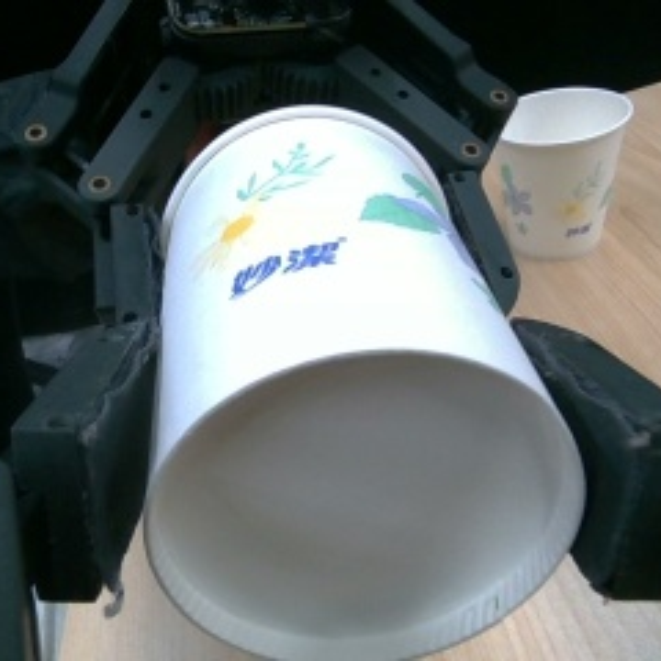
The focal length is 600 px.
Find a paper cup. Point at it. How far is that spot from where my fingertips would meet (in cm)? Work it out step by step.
Where the fingertips would meet: pixel (329, 364), depth: about 11.2 cm
Paper cup: pixel (557, 150), depth: about 30.6 cm
Forward = object depth - fingertip depth = 30.6 - 11.2 = 19.4 cm
Right of the fingertips: about 13.3 cm
Down from the fingertips: about -9.9 cm
Total distance = sqrt(forward^2 + right^2 + down^2) = sqrt(19.4^2 + 13.3^2 + (-9.9)^2) = 25.5 cm
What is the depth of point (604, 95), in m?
0.337
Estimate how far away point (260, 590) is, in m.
0.076
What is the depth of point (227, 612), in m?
0.076
